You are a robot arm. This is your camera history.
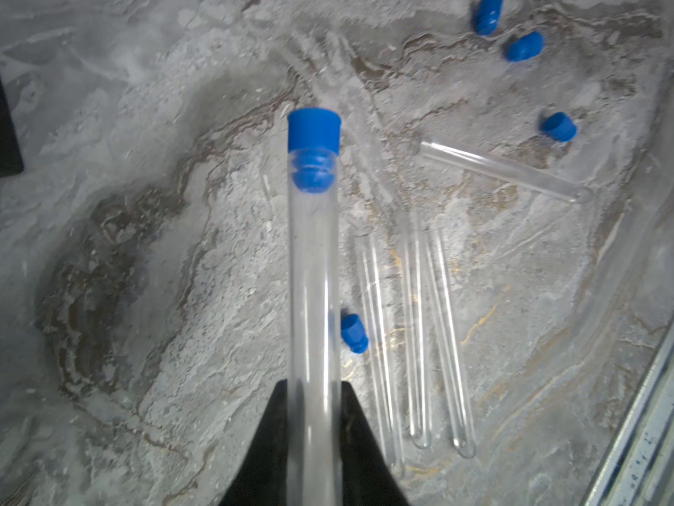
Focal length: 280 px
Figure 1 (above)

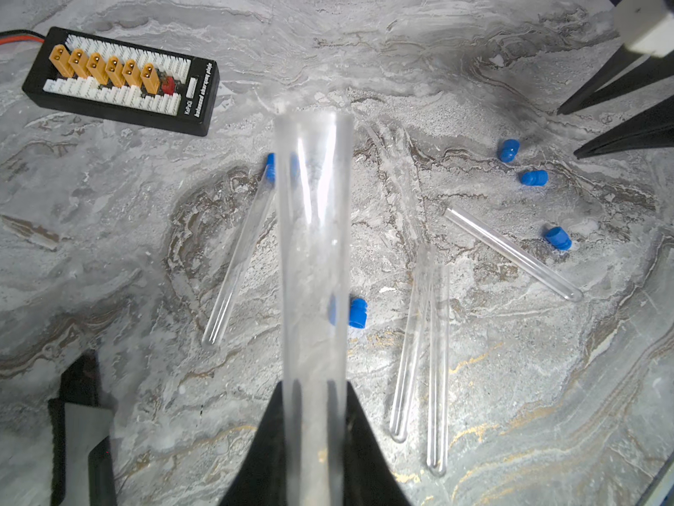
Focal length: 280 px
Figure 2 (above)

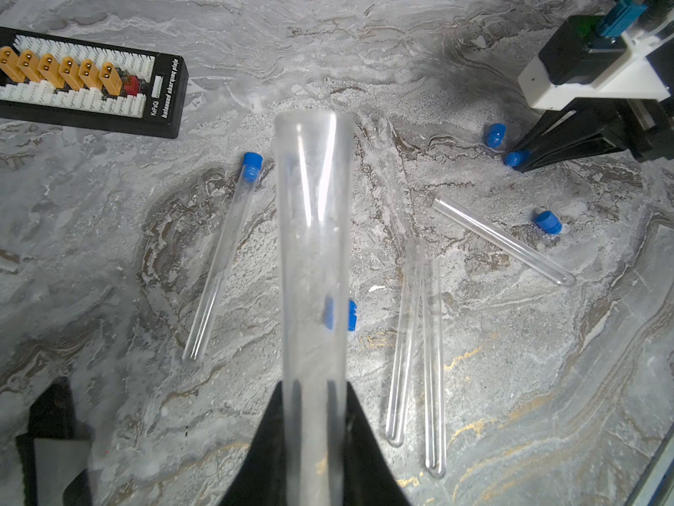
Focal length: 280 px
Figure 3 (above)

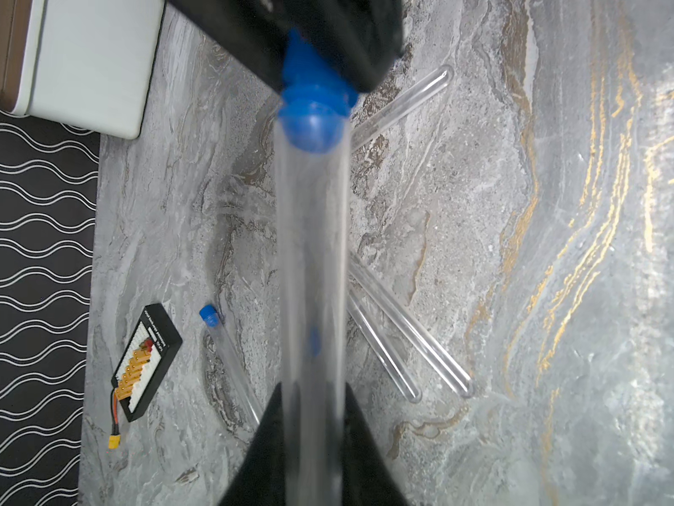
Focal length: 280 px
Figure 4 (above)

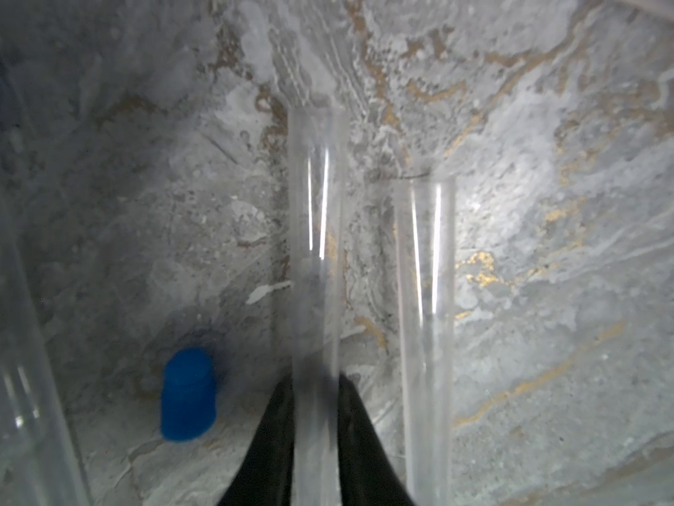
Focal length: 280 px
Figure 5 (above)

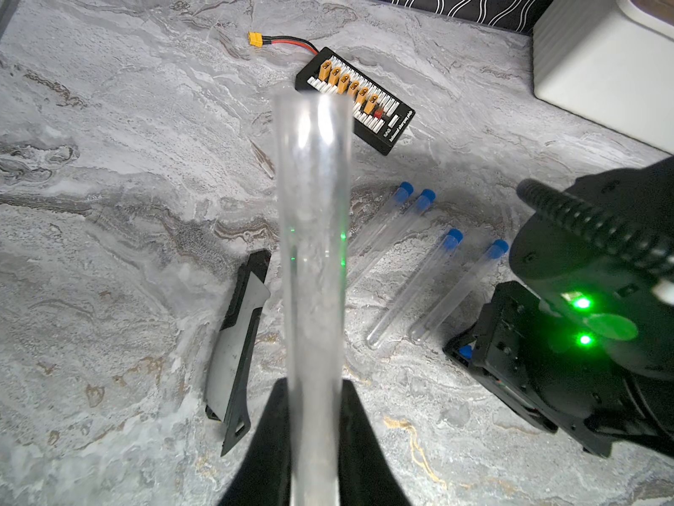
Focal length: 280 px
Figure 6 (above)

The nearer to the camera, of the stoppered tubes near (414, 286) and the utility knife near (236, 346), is the utility knife.
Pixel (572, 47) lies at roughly 390 millimetres from the camera.
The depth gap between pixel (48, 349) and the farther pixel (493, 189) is 163 millimetres.
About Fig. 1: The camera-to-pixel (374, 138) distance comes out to 198 millimetres.
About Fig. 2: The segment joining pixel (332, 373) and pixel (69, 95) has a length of 299 millimetres.
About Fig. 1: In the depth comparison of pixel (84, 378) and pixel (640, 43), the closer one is pixel (84, 378).
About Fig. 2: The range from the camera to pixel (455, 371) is 252 millimetres.
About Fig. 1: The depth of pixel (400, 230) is 203 millimetres.
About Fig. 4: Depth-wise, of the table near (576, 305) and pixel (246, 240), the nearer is the table near (576, 305).
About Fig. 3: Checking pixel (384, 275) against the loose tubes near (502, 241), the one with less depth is pixel (384, 275).
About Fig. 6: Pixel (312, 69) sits 340 millimetres from the camera.
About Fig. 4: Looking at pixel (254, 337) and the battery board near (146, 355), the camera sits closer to pixel (254, 337).
